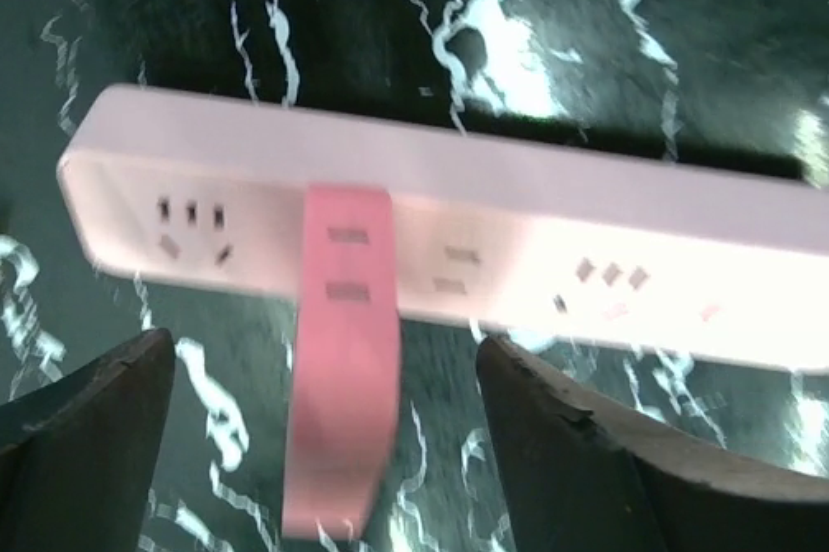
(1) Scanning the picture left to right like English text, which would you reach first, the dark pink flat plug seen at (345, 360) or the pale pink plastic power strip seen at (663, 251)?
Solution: the dark pink flat plug
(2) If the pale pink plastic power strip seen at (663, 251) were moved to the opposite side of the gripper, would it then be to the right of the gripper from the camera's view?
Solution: no
